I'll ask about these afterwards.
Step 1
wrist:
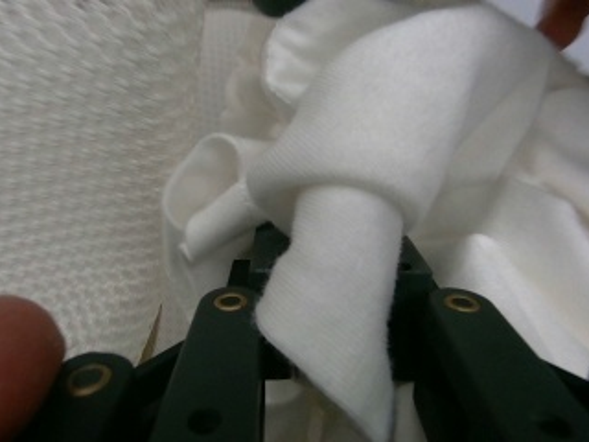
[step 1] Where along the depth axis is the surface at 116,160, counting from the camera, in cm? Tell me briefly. Looks like 18 cm.
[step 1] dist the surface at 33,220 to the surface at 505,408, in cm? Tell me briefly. Best guess: 18 cm.
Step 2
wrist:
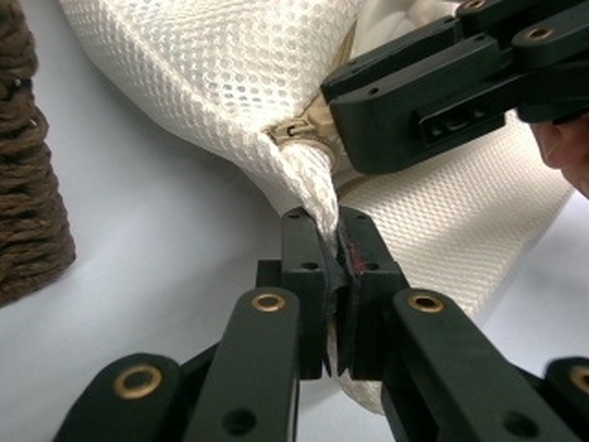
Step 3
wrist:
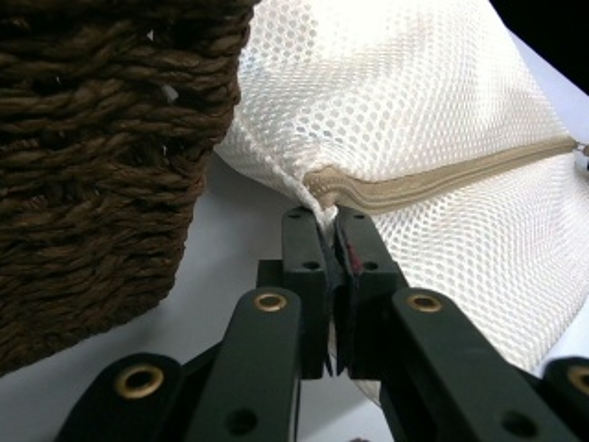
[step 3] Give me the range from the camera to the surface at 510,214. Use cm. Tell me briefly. 19 cm or so.
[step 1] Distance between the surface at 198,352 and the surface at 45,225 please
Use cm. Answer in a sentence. It's about 14 cm.
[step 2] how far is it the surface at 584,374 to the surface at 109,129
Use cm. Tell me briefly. About 17 cm.
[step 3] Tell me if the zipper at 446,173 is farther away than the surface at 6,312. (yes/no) yes
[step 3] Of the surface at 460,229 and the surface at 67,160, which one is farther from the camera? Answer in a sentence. The surface at 460,229 is more distant.
